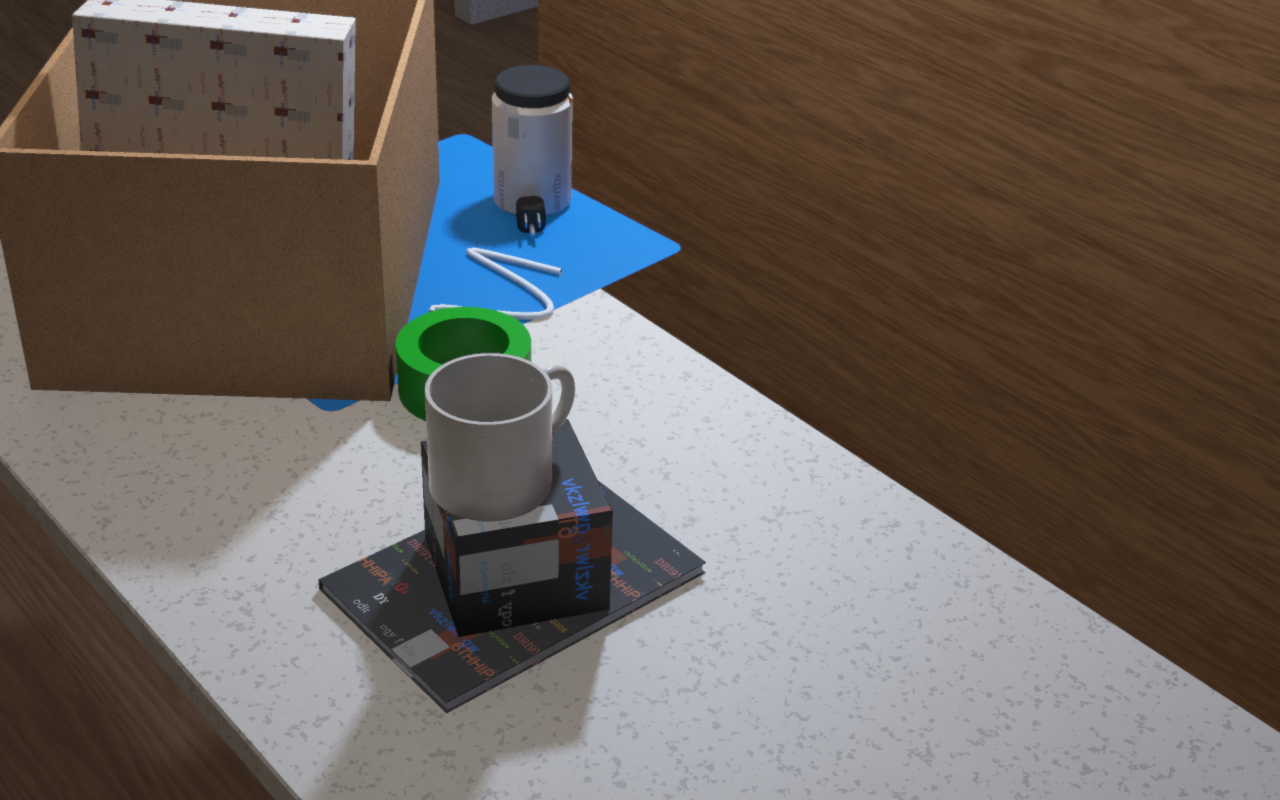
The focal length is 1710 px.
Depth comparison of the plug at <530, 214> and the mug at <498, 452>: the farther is the plug.
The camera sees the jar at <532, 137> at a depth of 5.4 feet.
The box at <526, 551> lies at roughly 3.8 feet from the camera.
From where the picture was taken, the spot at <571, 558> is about 3.8 feet away.
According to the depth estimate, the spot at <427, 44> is 5.3 feet from the camera.
